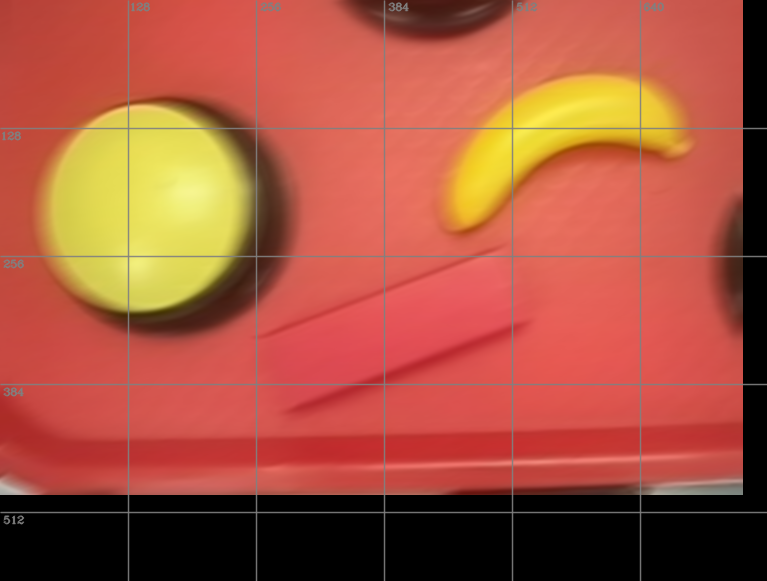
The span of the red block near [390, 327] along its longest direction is 90 mm.
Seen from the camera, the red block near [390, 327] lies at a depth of 274 mm.
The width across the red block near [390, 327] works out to 27 mm.
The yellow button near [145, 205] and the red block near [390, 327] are 90 mm apart.
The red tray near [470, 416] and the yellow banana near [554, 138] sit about 103 mm from each other.
